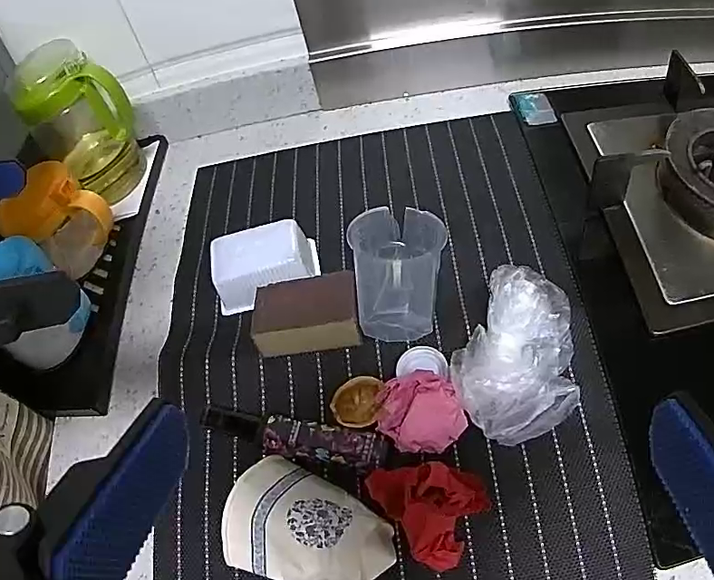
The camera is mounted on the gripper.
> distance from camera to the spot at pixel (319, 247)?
Roughly 428 mm from the viewpoint.
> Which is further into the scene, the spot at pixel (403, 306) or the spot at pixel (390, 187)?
Farther: the spot at pixel (390, 187)
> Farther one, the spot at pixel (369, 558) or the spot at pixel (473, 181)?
Probably the spot at pixel (473, 181).
